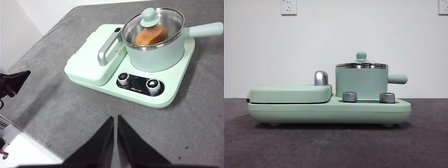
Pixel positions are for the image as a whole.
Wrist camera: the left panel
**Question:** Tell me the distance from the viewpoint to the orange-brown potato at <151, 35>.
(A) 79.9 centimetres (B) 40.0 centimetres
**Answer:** B

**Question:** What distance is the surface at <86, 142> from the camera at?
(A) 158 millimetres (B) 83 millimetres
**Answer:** B

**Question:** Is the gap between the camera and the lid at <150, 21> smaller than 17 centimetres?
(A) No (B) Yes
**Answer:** A

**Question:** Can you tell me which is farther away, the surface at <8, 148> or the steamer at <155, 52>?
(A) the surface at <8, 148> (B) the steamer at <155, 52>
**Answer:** A

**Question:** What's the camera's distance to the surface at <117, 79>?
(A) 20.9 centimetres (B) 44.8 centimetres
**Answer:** B

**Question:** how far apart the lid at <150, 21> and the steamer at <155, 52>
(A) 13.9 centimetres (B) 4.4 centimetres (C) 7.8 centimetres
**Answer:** C

